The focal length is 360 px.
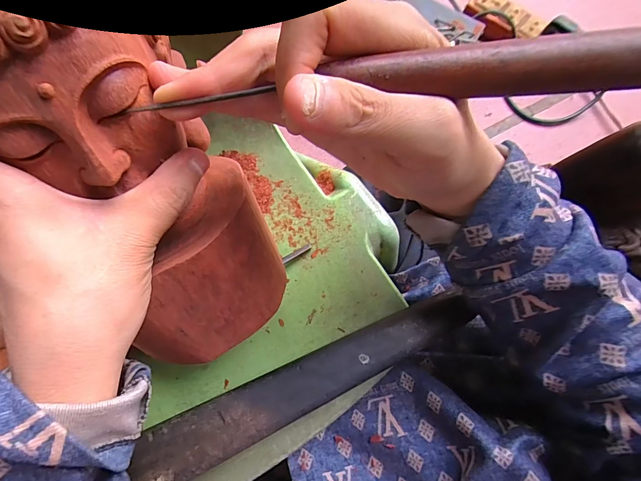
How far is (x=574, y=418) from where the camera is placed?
0.231 m

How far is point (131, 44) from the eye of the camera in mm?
134

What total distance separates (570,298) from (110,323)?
217mm

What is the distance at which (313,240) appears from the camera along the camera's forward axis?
29.1cm

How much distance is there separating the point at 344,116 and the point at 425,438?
0.245 meters

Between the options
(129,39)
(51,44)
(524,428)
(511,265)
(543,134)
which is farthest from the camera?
(543,134)

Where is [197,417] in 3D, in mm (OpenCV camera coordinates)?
(-79, 113, 224)

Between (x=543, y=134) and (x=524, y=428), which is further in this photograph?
(x=543, y=134)

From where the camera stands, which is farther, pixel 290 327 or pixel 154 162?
pixel 290 327

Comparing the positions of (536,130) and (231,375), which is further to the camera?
(536,130)

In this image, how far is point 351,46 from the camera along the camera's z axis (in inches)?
5.11

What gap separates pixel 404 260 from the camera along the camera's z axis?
33.4 centimetres

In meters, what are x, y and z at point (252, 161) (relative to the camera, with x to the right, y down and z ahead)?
(-0.062, -0.070, 0.316)

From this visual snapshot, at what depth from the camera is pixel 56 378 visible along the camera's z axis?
0.414 ft

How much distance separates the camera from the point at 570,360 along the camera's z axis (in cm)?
21.6

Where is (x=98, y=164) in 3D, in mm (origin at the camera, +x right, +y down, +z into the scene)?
(-85, -29, 131)

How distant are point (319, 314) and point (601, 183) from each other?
26.6 centimetres

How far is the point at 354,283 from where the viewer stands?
28.2cm

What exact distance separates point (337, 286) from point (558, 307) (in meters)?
0.136

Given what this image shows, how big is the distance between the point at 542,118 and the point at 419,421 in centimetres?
54.4

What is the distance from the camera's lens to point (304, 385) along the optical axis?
0.236 m

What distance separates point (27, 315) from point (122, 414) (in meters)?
0.054

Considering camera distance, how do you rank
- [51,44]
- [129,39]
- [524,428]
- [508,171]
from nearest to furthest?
[51,44], [129,39], [508,171], [524,428]
